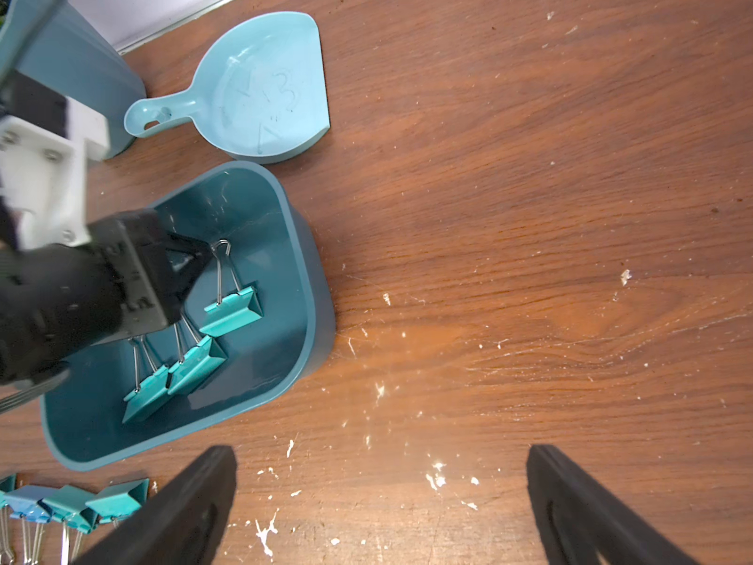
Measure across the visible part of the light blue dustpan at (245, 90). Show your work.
Physical span ≈ 19.8 cm
Edge pixels: (131, 105), (324, 81)
Span in pixels = sqrt((324 - 131)^2 + (105 - 81)^2) = 194 px
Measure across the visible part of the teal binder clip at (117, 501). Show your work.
Physical span ≈ 5.5 cm
Edge pixels: (99, 516), (148, 479)
Span in pixels = sqrt((148 - 99)^2 + (516 - 479)^2) = 61 px
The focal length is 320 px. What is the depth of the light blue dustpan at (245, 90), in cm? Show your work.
Depth = focal length * physical span / span in pixels = 320 * 19.8 / 194 = 32.7 cm
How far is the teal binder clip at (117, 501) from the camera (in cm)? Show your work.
Depth = focal length * physical span / span in pixels = 320 * 5.5 / 61 = 28.9 cm
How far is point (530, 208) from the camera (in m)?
0.24
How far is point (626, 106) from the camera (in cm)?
23.9
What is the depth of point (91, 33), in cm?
30.8
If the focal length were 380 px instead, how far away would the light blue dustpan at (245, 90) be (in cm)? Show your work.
Depth = focal length * physical span / span in pixels = 380 * 19.8 / 194 = 38.8 cm
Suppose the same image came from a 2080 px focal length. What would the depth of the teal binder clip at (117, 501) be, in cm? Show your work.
Depth = focal length * physical span / span in pixels = 2080 * 5.5 / 61 = 187.5 cm
